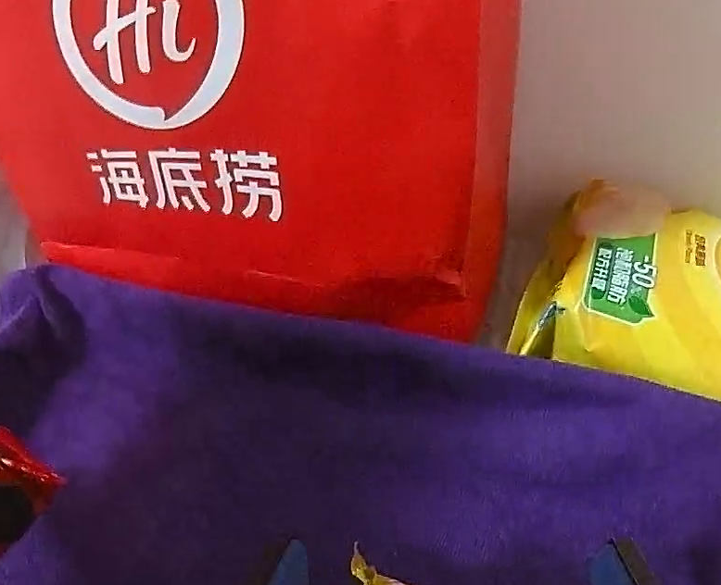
Along the viewing direction, how far away is the point at [120, 541]? Measure in centimeters.
=> About 19.3 cm
how far past the point at [248, 101] is the point at [229, 304], depth-wise
Measure in centimeters.
=> About 5.7 cm
Determine the additional camera distance of the point at [204, 442] over the point at [371, 152]. Measure in centimeters.
=> About 4.7 cm
depth of the point at [60, 19]
Measure in centimeters.
=> About 17.3 cm
From this vantage point, how far off is the point at [383, 501]? Measure in centimeters.
=> About 19.2 cm
Please determine how far apart the point at [120, 541] and the point at [248, 101] are. Measure in centimeters.
=> About 16.4 cm
Estimate the distance that separates the point at [229, 304] and the point at [371, 152]. Measure in centimeters.
=> About 9.5 cm
